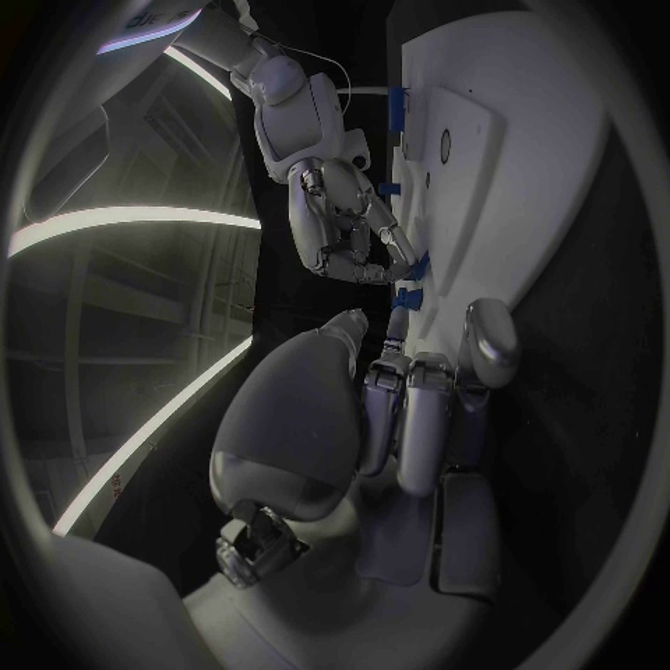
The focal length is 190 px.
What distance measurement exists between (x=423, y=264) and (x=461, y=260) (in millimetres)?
63

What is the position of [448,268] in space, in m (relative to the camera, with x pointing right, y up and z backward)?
(0.064, 0.031, -0.097)

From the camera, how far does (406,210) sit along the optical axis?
0.220m

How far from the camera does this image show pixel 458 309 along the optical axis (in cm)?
9.4

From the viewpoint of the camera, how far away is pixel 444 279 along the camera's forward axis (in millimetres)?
103

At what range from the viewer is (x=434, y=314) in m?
0.131

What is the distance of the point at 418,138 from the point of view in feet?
0.457

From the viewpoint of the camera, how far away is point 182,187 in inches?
71.73

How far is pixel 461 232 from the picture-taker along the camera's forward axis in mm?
80

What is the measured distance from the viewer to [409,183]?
0.194 metres

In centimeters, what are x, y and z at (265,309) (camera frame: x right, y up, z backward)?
(-72.7, 21.4, -184.4)
